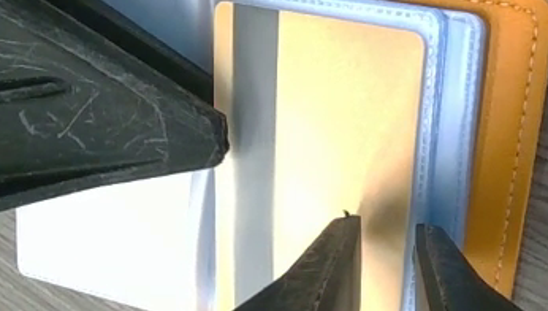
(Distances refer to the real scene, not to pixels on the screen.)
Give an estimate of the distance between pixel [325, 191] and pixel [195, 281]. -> 5 cm
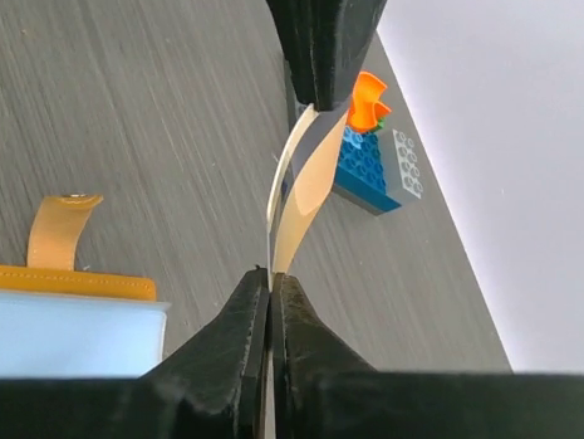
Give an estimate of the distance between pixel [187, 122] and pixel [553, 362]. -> 55 cm
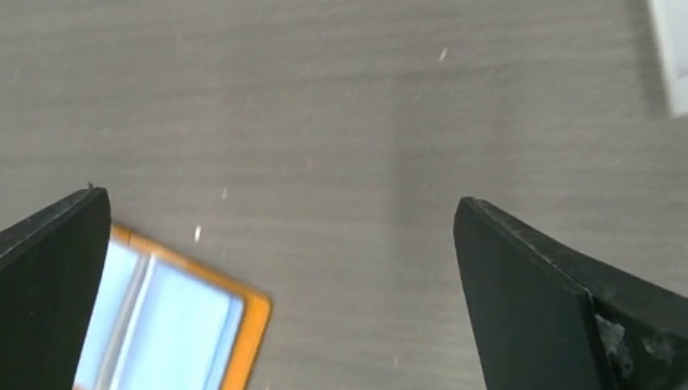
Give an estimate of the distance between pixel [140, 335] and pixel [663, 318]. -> 34 cm
